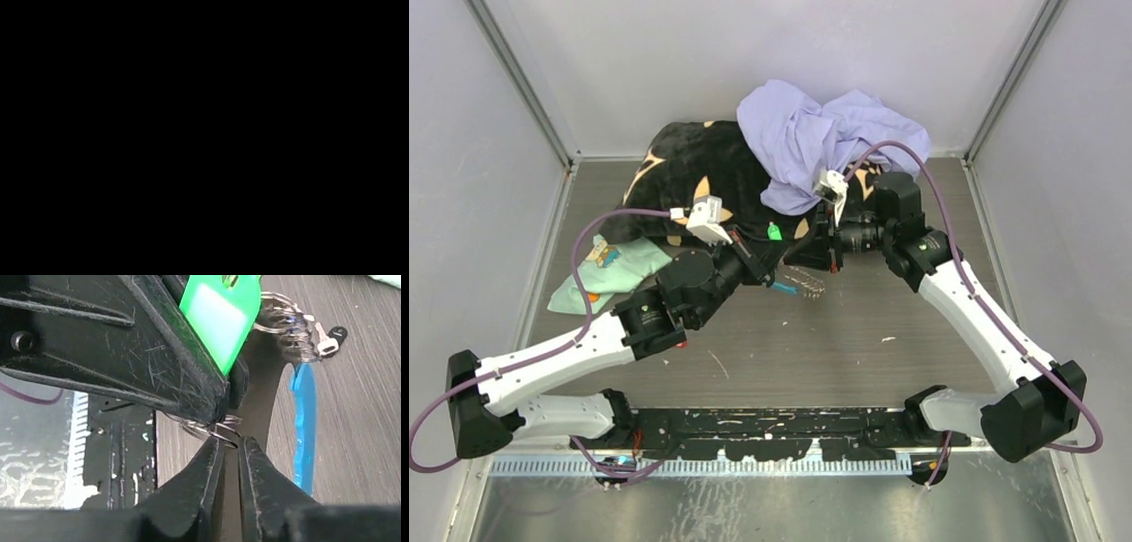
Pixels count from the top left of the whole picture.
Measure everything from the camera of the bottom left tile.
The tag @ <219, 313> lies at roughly 0.109 meters from the camera.
